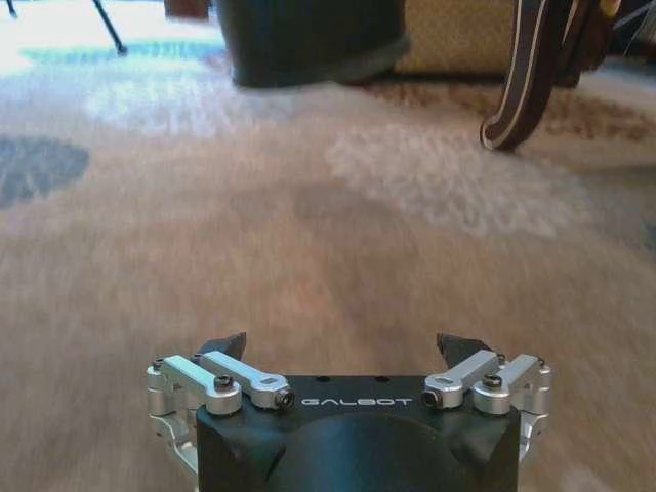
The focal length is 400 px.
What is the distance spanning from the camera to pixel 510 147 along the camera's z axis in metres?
0.799

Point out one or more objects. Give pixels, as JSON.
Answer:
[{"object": "curved table leg", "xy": [523, 83]}]
